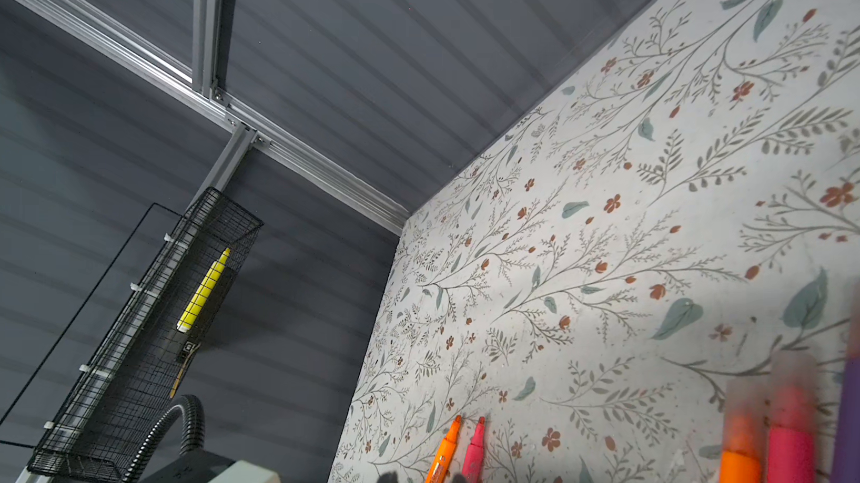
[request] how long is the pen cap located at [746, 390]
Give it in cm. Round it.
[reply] 4 cm.
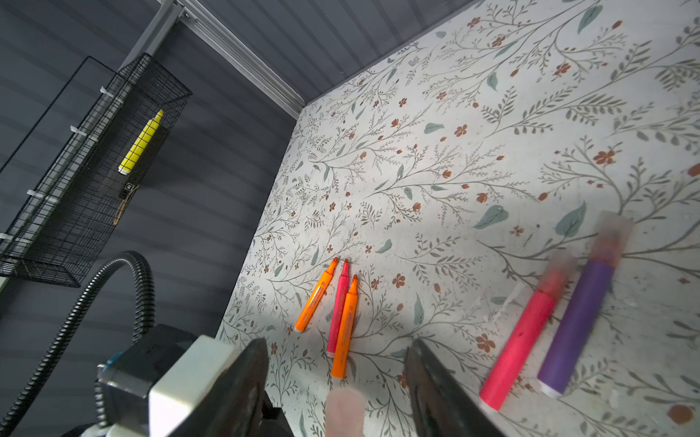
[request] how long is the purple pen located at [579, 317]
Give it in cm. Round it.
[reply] 14 cm.
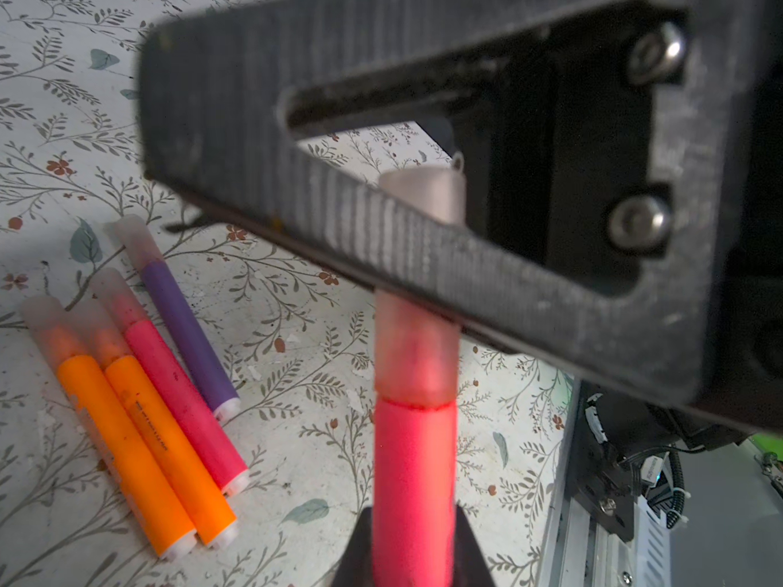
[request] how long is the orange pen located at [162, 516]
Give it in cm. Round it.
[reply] 14 cm.
